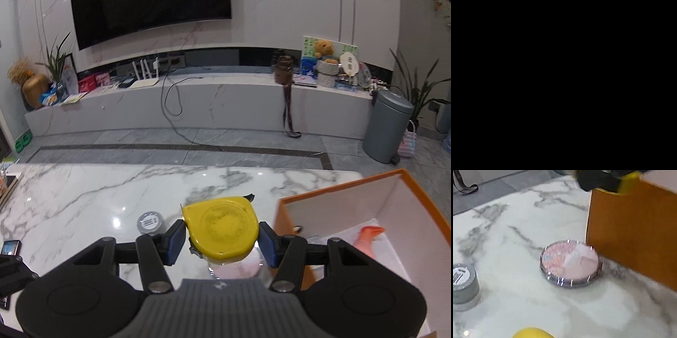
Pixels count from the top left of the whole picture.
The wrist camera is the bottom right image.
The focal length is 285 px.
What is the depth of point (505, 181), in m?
1.349
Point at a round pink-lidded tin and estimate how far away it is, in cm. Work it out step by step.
Position in the image: (571, 265)
Edge pixels: (539, 263), (601, 263)
Span in pixels = 601 - 539 = 62 px
Real span ~ 7.1 cm
Distance from the camera = focal length * real span / span in pixels = 285 * 7.1 / 62 = 32.6 cm
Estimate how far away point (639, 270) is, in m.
0.325
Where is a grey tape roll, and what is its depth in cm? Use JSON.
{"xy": [459, 284], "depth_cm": 27.8}
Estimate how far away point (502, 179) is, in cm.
136.5
